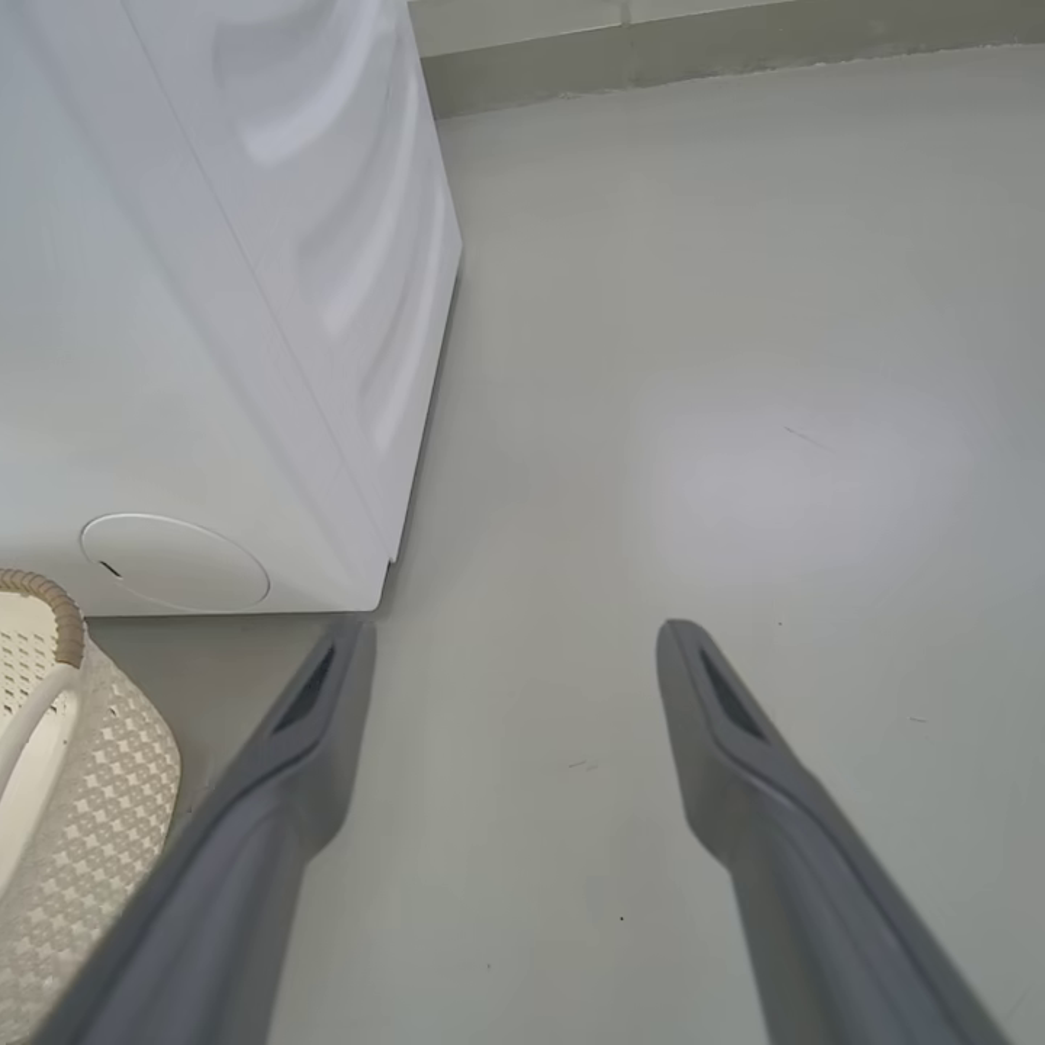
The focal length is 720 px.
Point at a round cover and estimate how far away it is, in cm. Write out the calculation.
Pixel: (176, 562)
Edges: (78, 536), (269, 593)
Apparent span = sqrt((269 - 78)**2 + (593 - 536)**2) = 199 px
Real span ~ 10.8 cm
Depth = focal length * real span / apparent span = 720 * 10.8 / 199 = 39.1 cm
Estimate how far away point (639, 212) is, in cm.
66.7
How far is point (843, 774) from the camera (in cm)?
34.3
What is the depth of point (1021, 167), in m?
0.60
